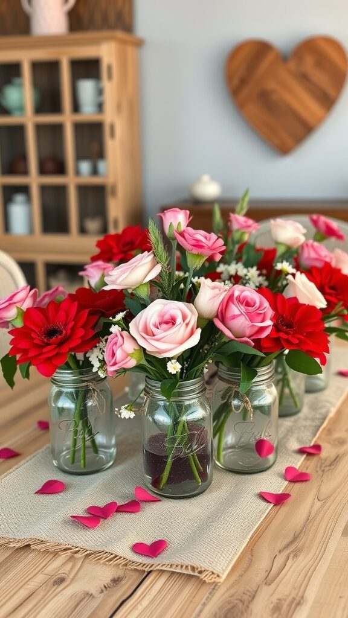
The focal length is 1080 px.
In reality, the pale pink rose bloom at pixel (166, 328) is 0.08 m wide.
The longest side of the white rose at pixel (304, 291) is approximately 0.06 m.
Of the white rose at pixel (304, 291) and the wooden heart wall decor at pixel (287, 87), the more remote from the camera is the wooden heart wall decor.
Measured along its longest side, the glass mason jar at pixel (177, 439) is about 0.14 m.
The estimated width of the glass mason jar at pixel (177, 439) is 0.08 m.
